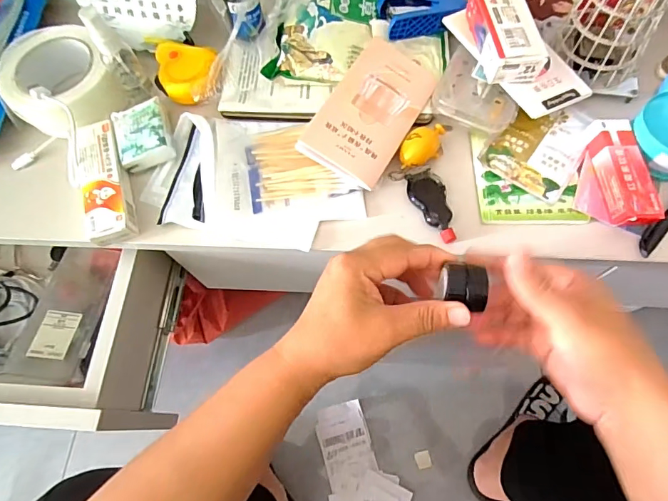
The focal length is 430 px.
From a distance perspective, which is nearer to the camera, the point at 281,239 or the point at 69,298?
the point at 281,239

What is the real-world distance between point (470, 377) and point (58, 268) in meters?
0.66

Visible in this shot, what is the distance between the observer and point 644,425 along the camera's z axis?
253 mm

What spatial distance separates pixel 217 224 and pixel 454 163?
0.831 ft

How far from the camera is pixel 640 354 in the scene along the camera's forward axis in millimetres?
254

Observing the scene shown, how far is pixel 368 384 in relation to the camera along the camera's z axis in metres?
0.79

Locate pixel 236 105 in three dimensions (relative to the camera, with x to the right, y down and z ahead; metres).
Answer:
(-0.111, -0.167, 0.486)

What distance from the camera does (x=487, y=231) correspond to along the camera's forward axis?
42.6 cm

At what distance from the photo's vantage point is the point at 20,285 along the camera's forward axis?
59.1 centimetres

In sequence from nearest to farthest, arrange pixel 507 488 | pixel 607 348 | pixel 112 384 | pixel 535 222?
1. pixel 607 348
2. pixel 535 222
3. pixel 112 384
4. pixel 507 488

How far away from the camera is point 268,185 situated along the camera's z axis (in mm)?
453

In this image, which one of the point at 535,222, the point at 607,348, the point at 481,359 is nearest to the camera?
the point at 607,348

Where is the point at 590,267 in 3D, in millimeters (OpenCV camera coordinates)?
(278, 17, 465)

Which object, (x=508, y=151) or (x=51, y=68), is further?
(x=51, y=68)

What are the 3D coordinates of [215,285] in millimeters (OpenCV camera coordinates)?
(-173, 49, 642)

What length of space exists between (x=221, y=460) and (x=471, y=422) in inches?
23.49

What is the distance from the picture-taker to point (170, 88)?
494mm

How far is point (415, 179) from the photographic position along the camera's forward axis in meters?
0.44

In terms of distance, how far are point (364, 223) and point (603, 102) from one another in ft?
1.02

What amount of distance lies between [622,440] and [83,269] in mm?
610

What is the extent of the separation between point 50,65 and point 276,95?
0.33 meters

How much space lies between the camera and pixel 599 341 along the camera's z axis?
255mm

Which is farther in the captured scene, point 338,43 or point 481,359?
point 481,359
